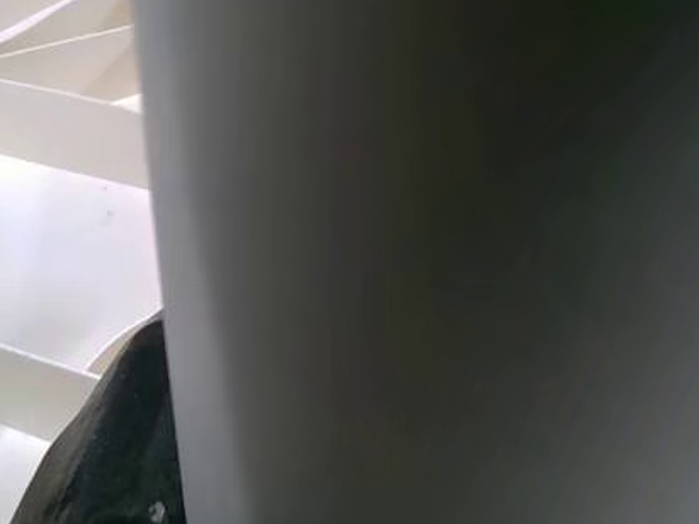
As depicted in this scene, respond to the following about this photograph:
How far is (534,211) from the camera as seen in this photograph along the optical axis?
54mm

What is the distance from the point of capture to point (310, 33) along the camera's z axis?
0.05m

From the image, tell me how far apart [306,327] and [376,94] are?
22 mm

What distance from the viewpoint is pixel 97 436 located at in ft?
0.21

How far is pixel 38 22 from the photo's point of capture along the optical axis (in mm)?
279

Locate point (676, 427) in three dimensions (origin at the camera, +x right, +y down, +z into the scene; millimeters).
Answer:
(29, 15, 65)

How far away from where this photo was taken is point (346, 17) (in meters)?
0.05

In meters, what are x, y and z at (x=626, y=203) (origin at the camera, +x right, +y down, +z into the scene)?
(0.021, -0.005, 0.054)

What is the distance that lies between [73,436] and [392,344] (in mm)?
33

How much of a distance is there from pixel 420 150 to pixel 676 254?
0.072 feet

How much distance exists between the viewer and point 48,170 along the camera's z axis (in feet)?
0.80

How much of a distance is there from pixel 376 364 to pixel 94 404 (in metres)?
0.03

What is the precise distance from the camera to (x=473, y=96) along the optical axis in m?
0.05

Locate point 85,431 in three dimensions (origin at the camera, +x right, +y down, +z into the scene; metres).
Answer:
(-0.026, 0.017, 0.066)

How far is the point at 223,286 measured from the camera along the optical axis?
0.06 m

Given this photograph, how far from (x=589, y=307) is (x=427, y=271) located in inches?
0.53

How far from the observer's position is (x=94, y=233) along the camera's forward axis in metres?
0.22
